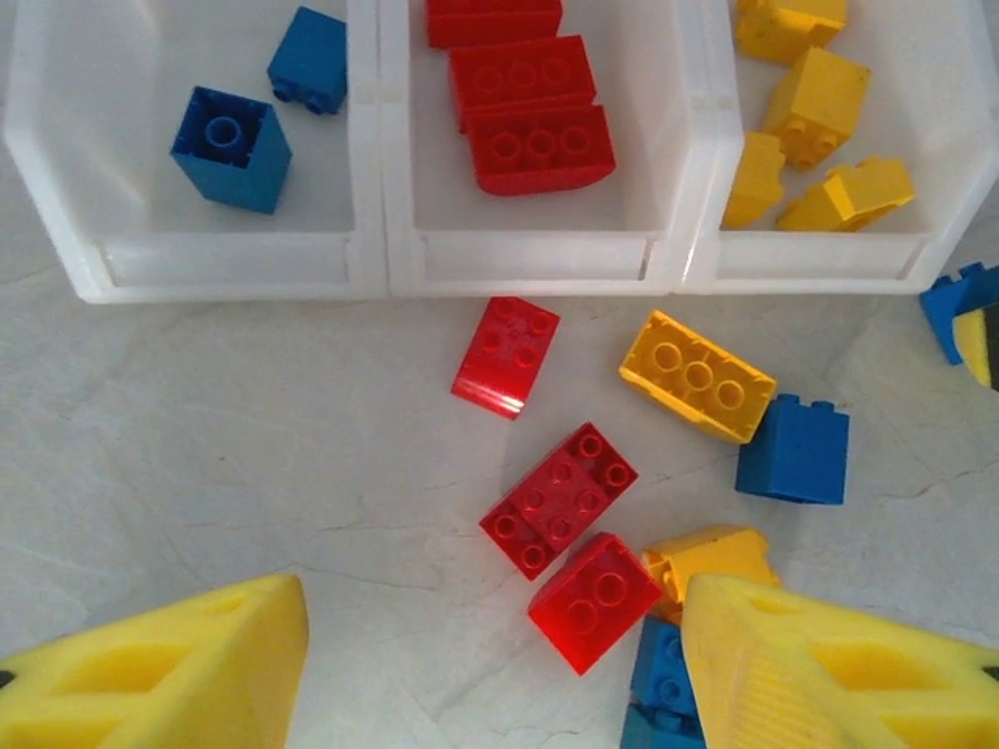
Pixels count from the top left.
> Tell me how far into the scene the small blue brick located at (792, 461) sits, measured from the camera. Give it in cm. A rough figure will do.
about 25 cm
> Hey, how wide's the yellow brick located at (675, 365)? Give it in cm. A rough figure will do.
about 3 cm
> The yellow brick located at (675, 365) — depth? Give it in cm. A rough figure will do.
about 27 cm
